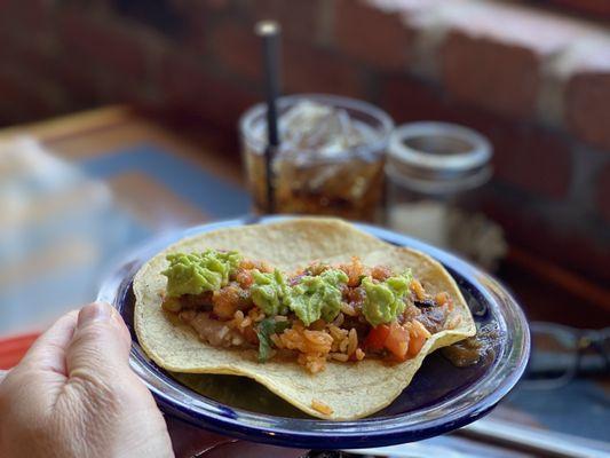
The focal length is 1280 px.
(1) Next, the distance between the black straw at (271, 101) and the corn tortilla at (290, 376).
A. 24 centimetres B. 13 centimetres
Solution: A
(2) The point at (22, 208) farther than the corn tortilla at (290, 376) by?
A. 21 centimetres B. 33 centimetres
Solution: B
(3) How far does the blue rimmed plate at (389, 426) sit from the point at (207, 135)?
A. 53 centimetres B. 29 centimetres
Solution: A
